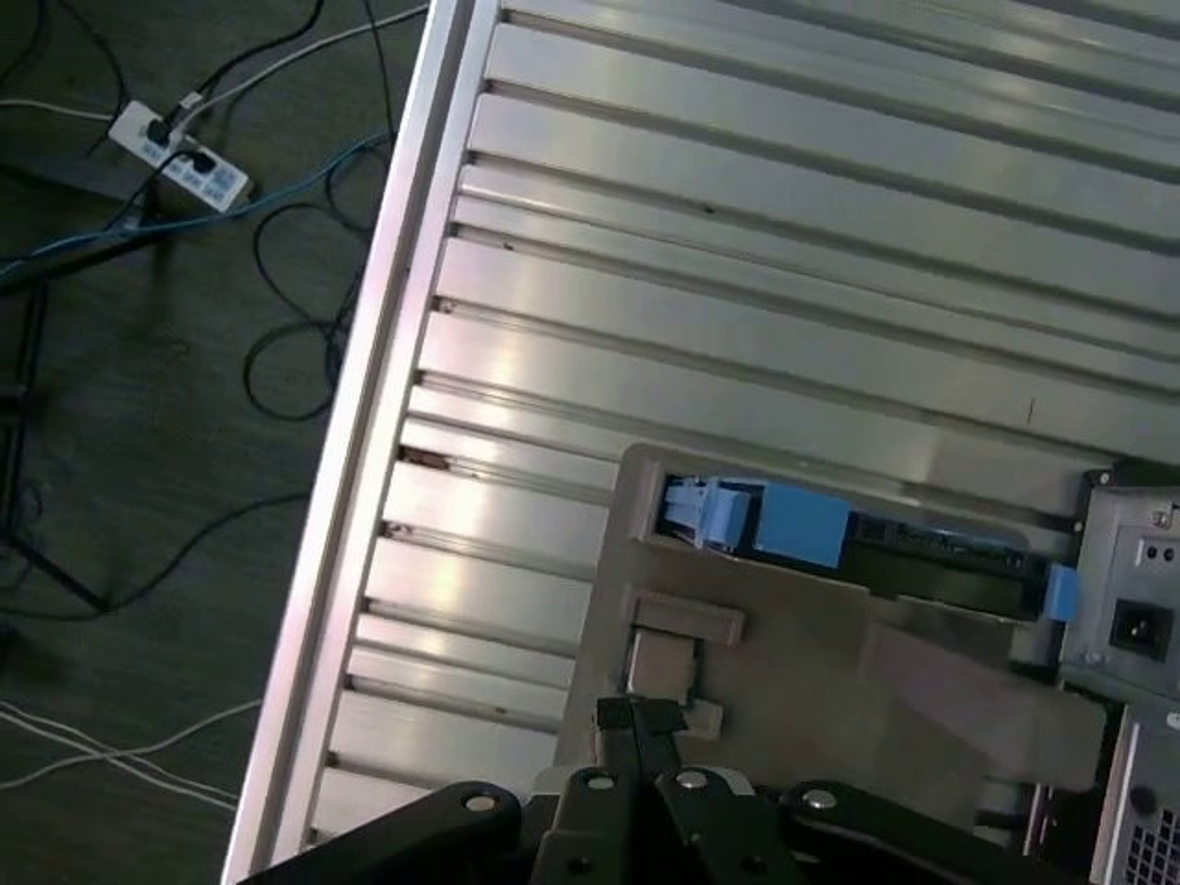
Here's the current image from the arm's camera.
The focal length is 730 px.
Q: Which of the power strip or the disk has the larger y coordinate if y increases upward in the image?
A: The power strip
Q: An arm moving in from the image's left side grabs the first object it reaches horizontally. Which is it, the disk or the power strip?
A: The power strip
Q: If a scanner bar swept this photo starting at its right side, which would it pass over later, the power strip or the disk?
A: The power strip
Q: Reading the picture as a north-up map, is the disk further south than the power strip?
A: Yes
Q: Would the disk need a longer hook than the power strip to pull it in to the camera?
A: No
